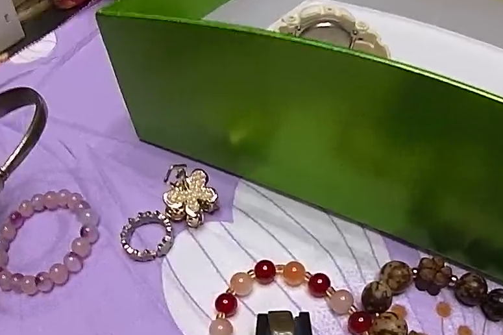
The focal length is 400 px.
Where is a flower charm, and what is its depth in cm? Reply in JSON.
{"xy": [191, 196], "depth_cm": 15.3}
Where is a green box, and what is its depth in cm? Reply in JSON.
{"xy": [418, 154], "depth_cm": 11.5}
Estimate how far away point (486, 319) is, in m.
0.130
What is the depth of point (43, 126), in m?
0.116
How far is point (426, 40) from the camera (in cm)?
24.6
